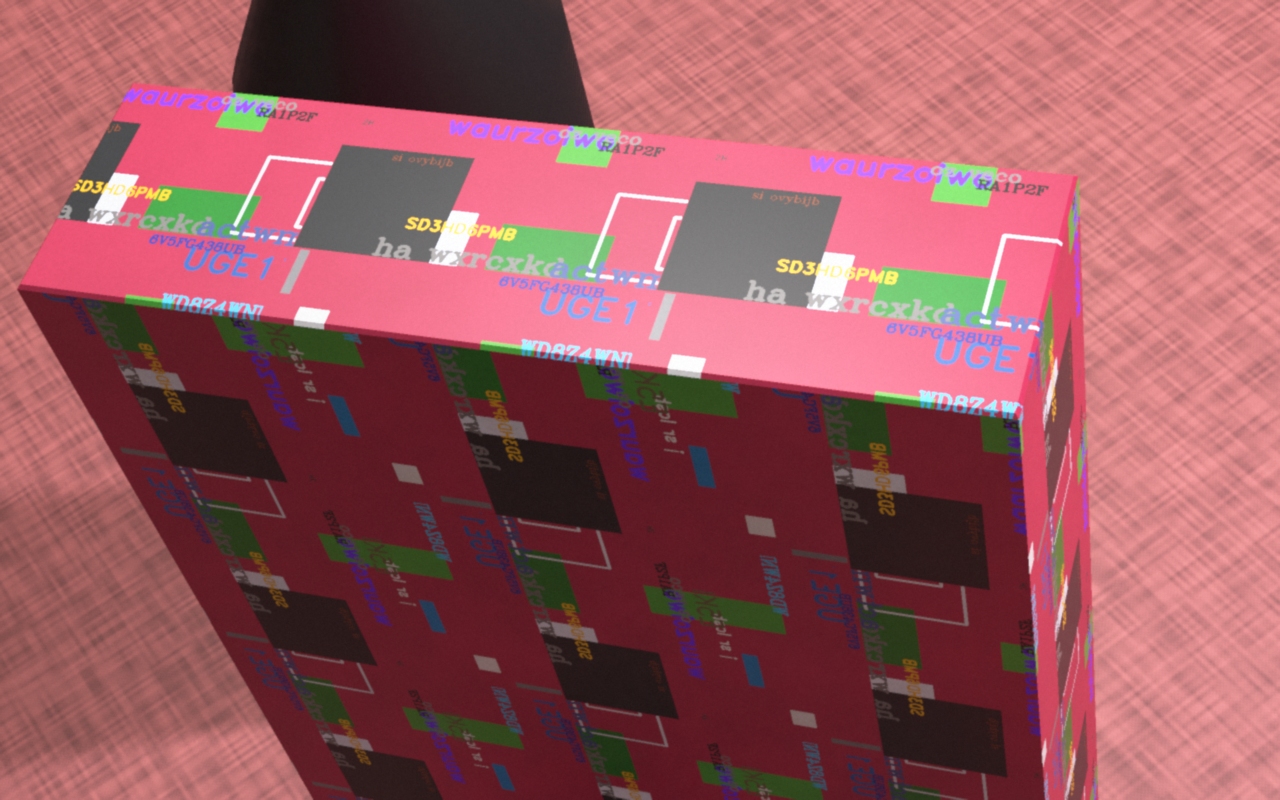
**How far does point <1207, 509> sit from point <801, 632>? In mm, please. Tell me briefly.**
Estimated: 307 mm.

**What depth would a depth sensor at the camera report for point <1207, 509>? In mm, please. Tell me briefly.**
753 mm.

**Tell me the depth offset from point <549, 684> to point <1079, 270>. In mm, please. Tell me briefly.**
Around -82 mm, I think.

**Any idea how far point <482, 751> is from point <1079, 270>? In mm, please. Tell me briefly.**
206 mm or so.

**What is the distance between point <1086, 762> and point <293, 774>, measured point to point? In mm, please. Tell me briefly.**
About 278 mm apart.

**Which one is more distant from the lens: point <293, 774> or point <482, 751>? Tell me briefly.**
point <293, 774>

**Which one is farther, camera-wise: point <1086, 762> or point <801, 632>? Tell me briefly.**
Probably point <1086, 762>.

